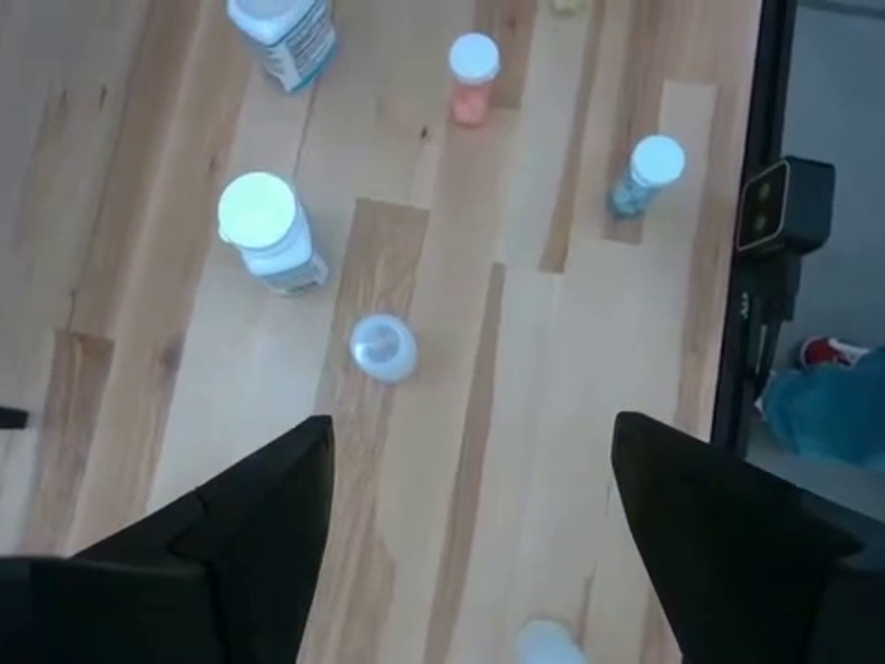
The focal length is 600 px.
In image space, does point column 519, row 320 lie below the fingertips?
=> No.
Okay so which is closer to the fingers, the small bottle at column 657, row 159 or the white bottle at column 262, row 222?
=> The white bottle.
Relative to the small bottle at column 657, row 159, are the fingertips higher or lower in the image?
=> Lower.
